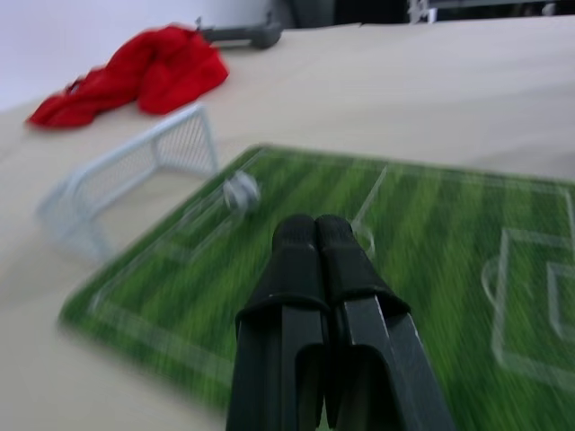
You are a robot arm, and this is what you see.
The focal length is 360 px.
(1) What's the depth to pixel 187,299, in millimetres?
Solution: Around 172 millimetres
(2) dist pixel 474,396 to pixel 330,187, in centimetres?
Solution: Around 14.6 centimetres
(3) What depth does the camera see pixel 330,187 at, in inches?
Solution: Around 9.2 inches
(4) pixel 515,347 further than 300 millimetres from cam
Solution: No
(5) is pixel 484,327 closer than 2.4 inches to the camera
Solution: No
